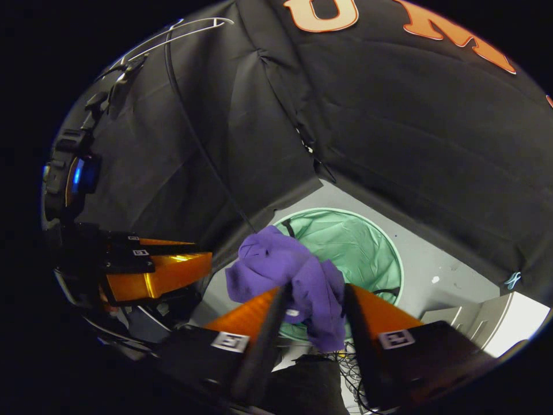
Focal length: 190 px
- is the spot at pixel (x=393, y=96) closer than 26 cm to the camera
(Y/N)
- N
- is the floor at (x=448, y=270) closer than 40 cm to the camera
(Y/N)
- N
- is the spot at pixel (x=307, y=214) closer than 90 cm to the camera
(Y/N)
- Y
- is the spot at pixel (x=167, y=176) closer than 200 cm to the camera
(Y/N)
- Y
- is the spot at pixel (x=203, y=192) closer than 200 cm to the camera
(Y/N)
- Y
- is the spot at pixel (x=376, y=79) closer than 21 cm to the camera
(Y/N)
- N
